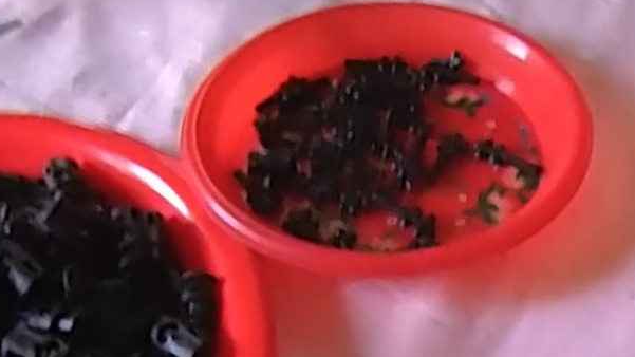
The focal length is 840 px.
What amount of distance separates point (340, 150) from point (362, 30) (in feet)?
0.259

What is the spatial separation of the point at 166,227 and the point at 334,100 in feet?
0.329

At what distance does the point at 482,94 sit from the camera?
0.388 m

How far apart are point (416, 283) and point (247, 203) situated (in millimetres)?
79

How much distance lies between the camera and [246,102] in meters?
0.381

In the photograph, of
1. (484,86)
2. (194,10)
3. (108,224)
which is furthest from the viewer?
(194,10)

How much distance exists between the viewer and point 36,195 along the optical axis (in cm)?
34.5

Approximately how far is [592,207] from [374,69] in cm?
12.6

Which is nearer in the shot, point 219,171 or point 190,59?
point 219,171

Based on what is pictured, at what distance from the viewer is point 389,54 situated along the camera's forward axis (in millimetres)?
408

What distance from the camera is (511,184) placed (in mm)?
346

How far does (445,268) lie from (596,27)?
0.568ft

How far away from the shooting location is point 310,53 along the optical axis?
0.403 m

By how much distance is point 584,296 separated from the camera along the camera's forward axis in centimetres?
30.5

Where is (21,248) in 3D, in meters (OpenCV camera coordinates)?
(-0.099, 0.024, 0.301)

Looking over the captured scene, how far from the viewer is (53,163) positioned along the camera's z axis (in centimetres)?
35.9

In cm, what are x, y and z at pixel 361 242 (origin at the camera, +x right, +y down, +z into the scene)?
(1.8, 2.5, 33.2)

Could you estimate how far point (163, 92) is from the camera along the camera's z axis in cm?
41.0

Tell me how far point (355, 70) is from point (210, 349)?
0.533 ft

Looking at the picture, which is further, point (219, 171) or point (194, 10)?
point (194, 10)

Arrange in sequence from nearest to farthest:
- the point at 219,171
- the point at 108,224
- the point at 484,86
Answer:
the point at 108,224 < the point at 219,171 < the point at 484,86

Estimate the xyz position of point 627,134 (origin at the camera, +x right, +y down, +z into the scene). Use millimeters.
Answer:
(138, -20, 363)

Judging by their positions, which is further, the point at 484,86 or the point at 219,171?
the point at 484,86
